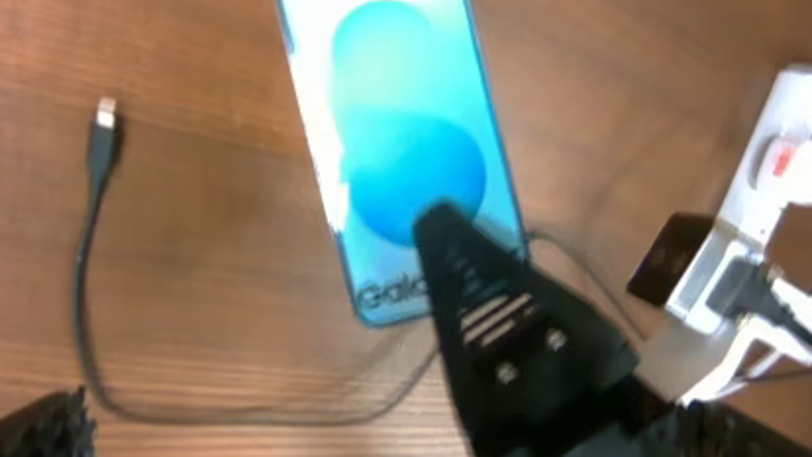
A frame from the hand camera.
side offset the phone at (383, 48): Left by 0.6 cm
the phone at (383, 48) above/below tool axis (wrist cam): Up by 2.1 cm
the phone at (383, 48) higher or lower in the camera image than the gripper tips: Higher
